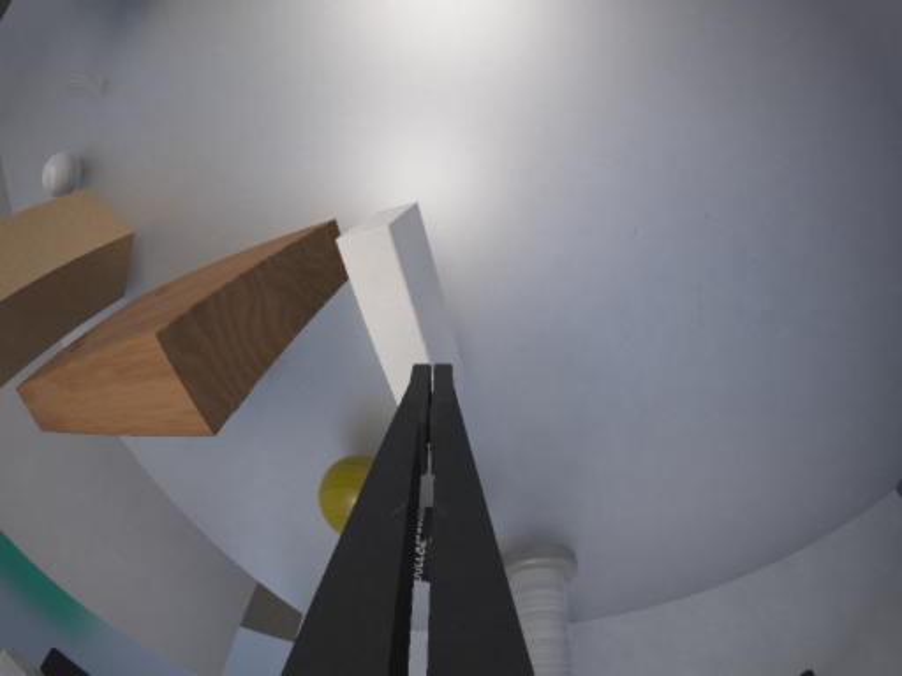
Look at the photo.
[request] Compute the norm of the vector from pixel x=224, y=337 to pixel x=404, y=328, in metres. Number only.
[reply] 0.07
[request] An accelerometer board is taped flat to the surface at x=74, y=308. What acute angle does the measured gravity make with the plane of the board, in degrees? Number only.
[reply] 0
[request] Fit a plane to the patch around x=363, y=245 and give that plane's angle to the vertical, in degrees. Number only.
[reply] 89
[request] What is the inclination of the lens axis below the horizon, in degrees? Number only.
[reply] 61
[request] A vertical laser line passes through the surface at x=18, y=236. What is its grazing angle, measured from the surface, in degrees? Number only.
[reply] 0
